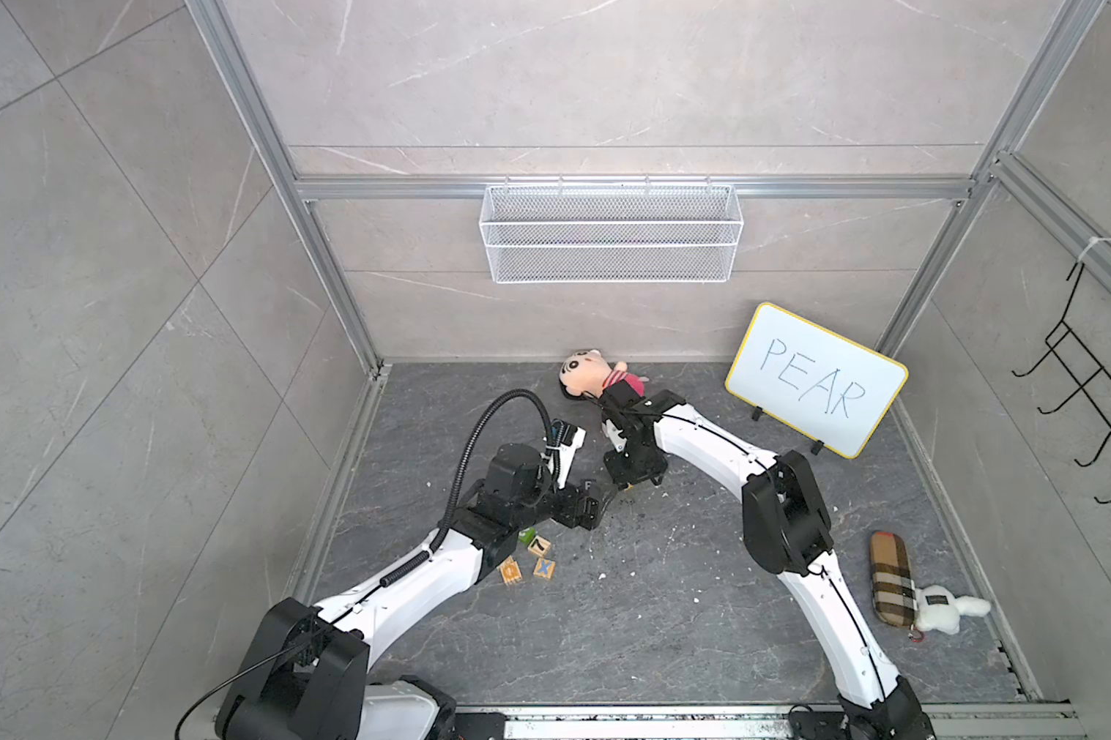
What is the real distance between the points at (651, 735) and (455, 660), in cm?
31.5
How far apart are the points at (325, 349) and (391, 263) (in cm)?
21.4
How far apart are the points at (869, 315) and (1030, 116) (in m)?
0.43
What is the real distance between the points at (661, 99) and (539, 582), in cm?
80.8
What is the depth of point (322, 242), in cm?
100.6
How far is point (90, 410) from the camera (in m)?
0.59
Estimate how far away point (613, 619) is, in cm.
86.9
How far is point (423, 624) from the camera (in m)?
0.86
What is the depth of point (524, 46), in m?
0.78
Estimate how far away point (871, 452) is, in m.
1.07
